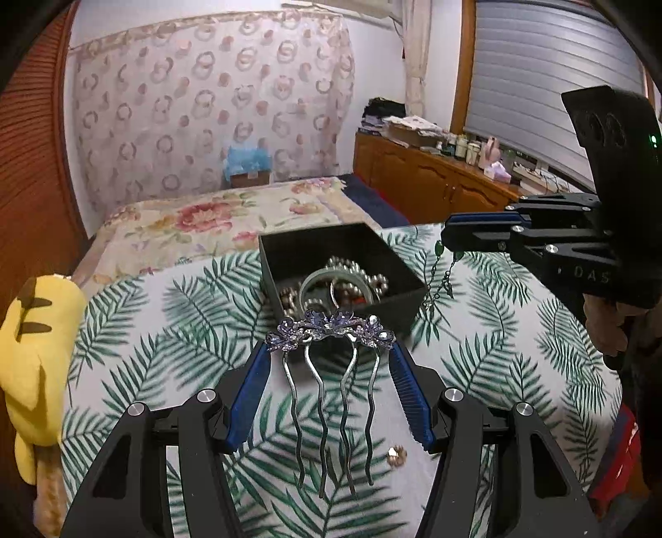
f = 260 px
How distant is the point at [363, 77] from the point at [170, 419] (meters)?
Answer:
2.467
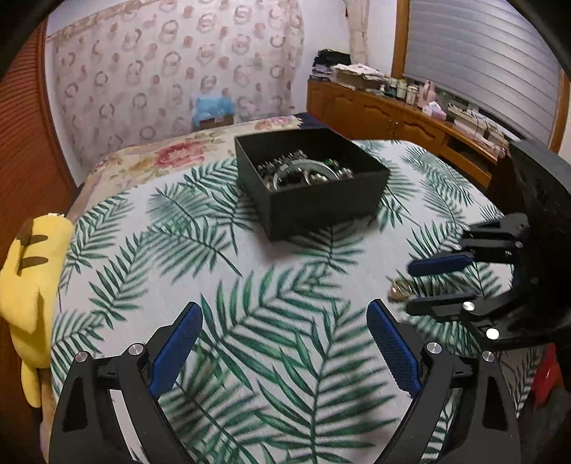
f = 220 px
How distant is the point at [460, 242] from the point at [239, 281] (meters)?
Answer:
0.191
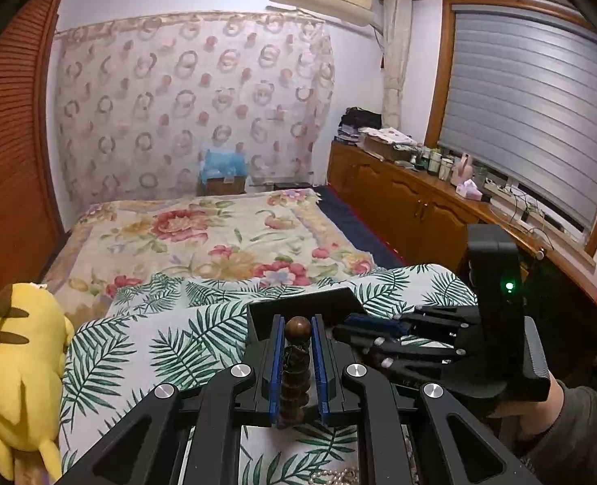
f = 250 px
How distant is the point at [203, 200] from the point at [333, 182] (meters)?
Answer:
1.358
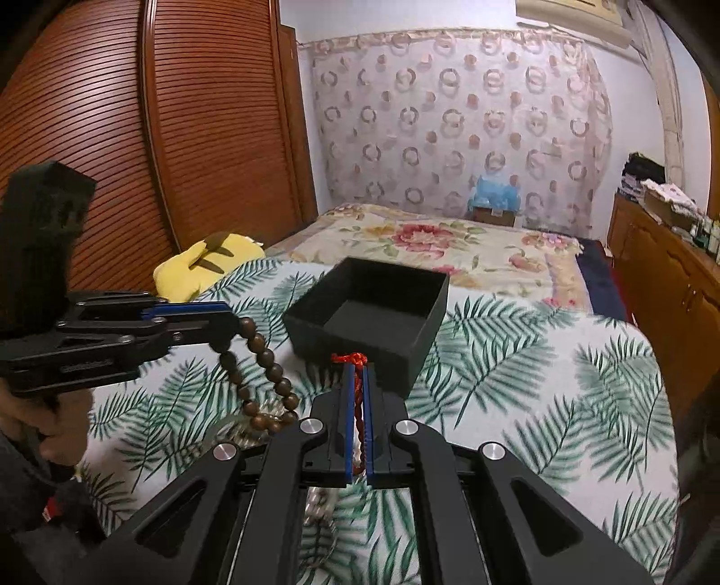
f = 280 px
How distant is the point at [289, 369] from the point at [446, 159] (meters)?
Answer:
2.009
